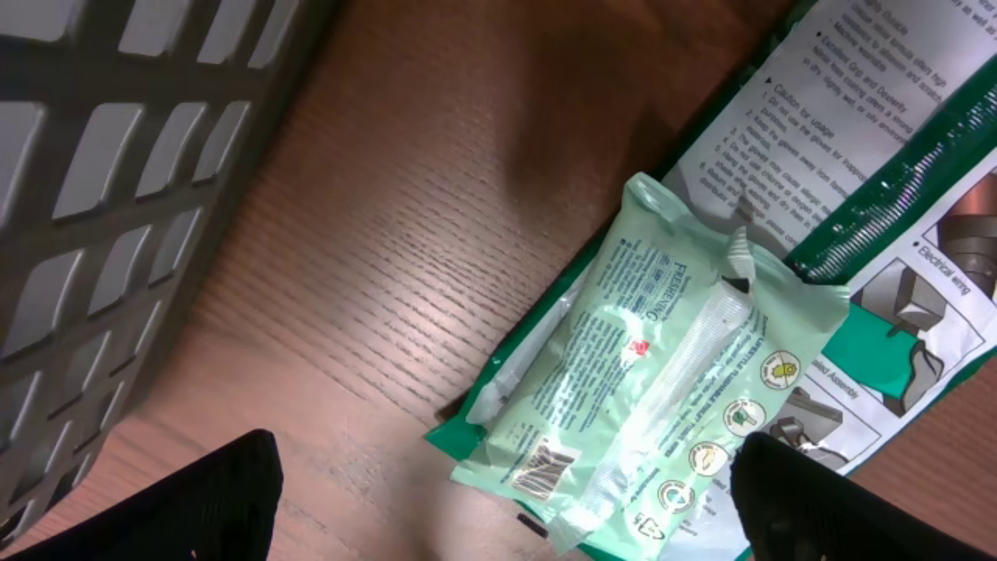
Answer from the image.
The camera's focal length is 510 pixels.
Operator: Please say if the packet near (687, 340) is on the left or right of the tool.
Robot: right
Operator: If the end effector should aim straight at the barcode near (538, 480), what in-plane move is needed? Use cm.
Robot: 1.4 centimeters right, 7.2 centimeters down
Operator: If the hand keeps moving straight where it points, how far until the fingertips are level with the packet near (687, 340)? Use cm.
Robot: roughly 6.5 centimeters
Operator: How far forward, along the gripper's axis, is the barcode near (538, 480) from the tips of the jaws? Use cm.
Robot: roughly 6.0 centimeters
